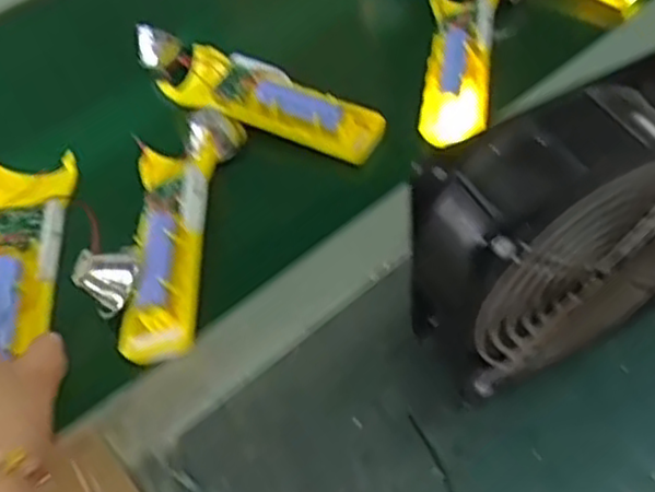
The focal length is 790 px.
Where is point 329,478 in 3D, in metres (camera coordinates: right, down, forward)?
(0.001, 0.119, 0.403)

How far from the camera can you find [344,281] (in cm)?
48.5

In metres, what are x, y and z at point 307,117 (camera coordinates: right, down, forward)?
(-0.013, -0.085, 0.527)

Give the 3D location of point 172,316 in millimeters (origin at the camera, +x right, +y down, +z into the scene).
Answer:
(-88, 40, 453)

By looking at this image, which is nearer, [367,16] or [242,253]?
[242,253]

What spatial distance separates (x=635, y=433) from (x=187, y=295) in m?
0.26

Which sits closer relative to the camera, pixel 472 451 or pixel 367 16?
pixel 472 451

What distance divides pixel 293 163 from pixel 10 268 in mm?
210

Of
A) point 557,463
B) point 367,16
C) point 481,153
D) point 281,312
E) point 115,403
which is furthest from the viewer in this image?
point 367,16

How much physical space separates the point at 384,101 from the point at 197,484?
2.226 ft

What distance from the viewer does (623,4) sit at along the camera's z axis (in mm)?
573

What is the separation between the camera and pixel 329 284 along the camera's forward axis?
49.0 cm

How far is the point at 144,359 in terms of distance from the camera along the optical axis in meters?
0.45

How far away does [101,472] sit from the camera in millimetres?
406

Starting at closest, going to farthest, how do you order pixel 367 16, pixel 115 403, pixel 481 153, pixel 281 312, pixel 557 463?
pixel 481 153
pixel 557 463
pixel 115 403
pixel 281 312
pixel 367 16

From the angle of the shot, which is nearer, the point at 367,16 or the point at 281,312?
the point at 281,312

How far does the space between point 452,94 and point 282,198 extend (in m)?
0.13

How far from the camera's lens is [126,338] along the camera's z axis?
0.46 m

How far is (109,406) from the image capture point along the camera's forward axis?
43.8 cm

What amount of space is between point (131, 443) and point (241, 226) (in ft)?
0.55

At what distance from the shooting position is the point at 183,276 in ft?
1.52

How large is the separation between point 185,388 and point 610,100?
271mm

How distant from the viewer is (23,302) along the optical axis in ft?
1.31
